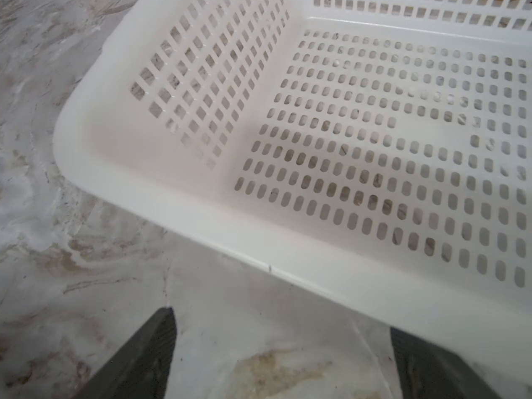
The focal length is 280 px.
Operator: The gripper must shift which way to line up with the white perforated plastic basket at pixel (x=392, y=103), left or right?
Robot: Right, I think.
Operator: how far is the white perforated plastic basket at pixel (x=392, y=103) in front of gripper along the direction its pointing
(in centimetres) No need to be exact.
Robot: 15cm ahead.
